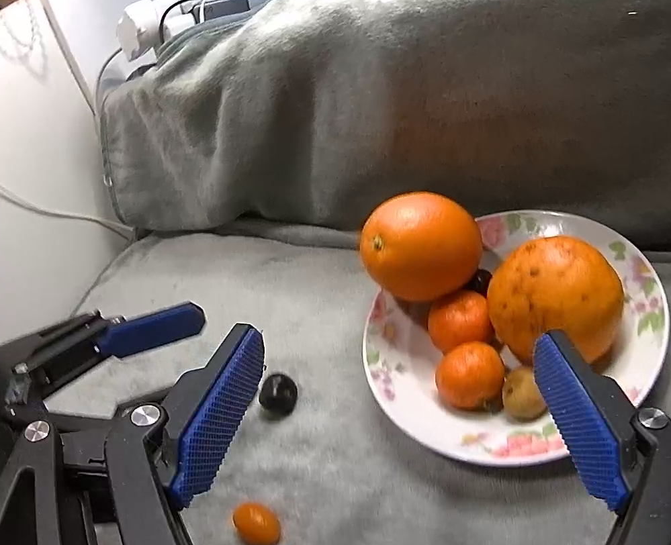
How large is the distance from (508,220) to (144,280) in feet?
1.322

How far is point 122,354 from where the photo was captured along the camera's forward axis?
0.194 meters

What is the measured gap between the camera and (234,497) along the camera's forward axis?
231 mm

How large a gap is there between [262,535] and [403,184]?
255 mm

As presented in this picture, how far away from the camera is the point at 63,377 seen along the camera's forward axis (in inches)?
6.56

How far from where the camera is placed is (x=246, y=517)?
201mm

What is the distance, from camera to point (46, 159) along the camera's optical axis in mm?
432

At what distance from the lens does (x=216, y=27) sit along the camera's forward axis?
30.3cm

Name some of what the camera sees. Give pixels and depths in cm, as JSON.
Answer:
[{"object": "small brown fruit", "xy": [523, 392], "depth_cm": 18.4}, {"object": "floral plate", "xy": [651, 330], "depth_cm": 16.9}, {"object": "dark round fruit", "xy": [277, 394], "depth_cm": 26.0}, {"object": "small kumquat", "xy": [256, 525], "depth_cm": 19.8}]

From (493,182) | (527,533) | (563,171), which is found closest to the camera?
(527,533)

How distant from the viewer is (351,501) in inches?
8.11

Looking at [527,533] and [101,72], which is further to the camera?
[101,72]

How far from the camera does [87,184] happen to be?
1.615ft

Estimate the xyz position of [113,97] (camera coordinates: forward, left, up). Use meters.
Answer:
(0.429, 0.285, 0.204)

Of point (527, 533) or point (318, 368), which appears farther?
point (318, 368)

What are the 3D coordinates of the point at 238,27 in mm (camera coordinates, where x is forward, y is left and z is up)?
(299, 89, 202)

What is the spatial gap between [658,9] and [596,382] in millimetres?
189

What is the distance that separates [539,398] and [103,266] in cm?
56.0
